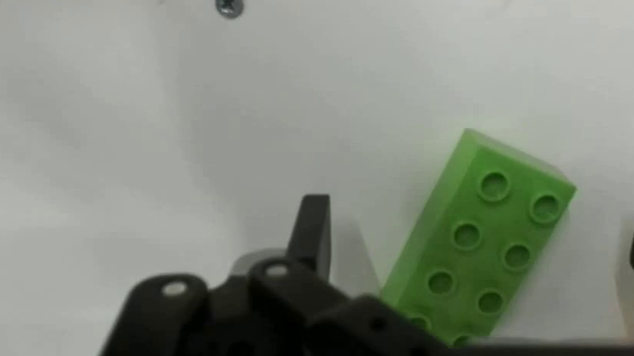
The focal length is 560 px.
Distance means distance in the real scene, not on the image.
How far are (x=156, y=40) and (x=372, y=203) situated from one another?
0.08 m

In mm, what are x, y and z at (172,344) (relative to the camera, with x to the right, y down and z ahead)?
(-23, 27, 94)

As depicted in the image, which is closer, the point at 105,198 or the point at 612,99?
the point at 612,99

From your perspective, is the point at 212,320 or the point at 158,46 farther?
the point at 158,46

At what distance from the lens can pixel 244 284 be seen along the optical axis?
0.12 meters

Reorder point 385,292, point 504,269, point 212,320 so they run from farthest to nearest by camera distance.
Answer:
point 385,292 > point 504,269 > point 212,320

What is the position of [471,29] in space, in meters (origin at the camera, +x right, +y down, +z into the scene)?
(0.044, -0.042, 0.157)

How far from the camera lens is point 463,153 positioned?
0.524 ft

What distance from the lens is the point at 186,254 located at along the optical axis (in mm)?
186

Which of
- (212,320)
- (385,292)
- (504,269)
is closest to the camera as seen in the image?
(212,320)

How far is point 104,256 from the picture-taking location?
0.19 meters

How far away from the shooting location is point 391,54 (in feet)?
0.53

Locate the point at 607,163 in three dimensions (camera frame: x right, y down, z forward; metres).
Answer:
(0.090, -0.005, 0.167)

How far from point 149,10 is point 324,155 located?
0.06 metres

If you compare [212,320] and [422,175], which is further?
[422,175]

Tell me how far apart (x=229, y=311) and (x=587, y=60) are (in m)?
0.12

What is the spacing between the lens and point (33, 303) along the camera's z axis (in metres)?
0.20

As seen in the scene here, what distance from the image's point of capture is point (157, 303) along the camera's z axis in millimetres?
105

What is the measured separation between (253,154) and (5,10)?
0.08 m

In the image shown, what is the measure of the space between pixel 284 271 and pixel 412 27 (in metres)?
0.08

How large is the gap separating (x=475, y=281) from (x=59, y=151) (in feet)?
0.42

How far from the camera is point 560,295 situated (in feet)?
0.60

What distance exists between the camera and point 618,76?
15.8 centimetres
